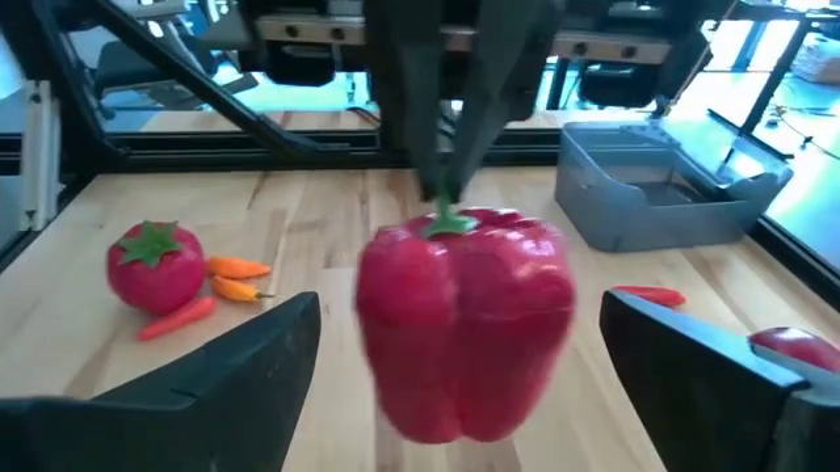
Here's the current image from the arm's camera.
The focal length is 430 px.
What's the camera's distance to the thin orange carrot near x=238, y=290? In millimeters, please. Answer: 346 mm
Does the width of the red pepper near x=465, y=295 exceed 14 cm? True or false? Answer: false
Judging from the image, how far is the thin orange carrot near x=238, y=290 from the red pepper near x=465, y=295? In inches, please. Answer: 11.4 in
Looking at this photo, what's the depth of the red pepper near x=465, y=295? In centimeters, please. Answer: 10.7 cm
